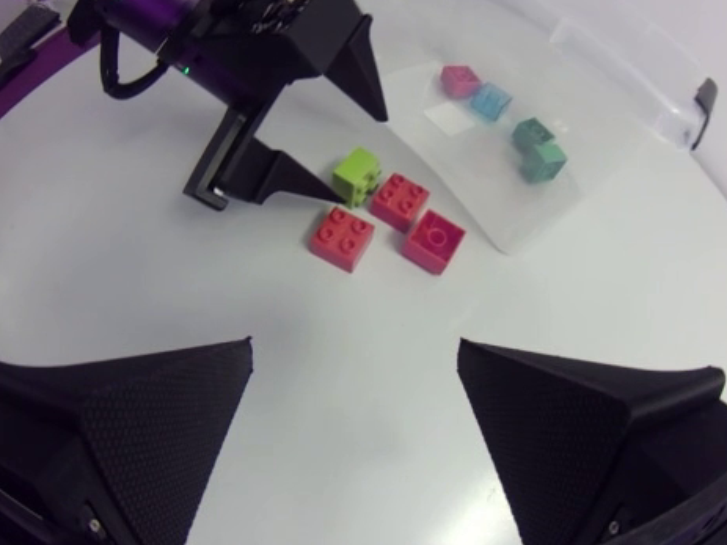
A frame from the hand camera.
Need to know how much deeper the surface at [558, 73] is than the surface at [109, 124]. [inches]
=> 4.4
Report the depth difference of the surface at [595, 204] with respect to the surface at [474, 544]. [inches]
=> 4.8
distance camera the surface at [465, 247]
[inches]
=> 10.3
If I'm looking through this camera, how far away is the surface at [374, 186] (inches)?
=> 10.4
How far back from the lens is the surface at [410, 140] (inches)?
=> 11.8
Please compute the straight-line distance between the surface at [474, 544] and the surface at [465, 247]. [inches]
=> 8.4
